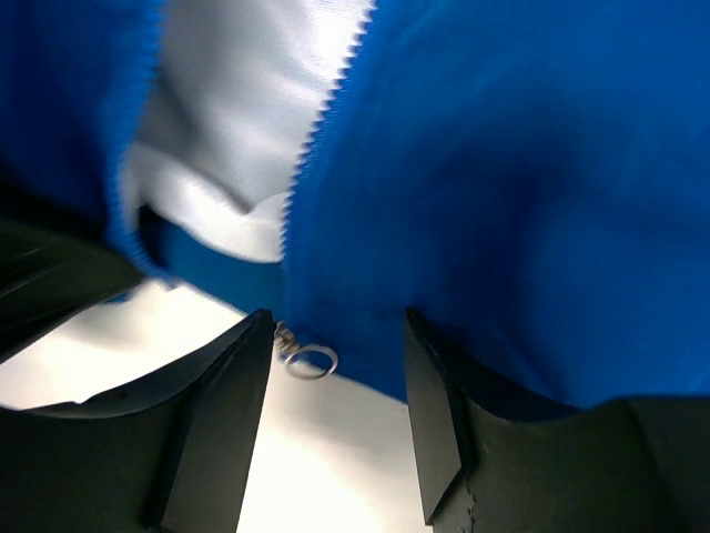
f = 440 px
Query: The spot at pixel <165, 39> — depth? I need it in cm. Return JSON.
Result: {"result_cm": 14.3}
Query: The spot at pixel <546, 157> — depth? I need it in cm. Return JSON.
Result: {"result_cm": 12.6}
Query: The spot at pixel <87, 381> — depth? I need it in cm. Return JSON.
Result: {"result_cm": 21.8}
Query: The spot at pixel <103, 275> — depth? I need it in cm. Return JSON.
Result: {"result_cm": 16.7}
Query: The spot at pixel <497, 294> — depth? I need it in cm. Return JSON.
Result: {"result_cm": 14.6}
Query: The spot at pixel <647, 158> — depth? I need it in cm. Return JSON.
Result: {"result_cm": 11.8}
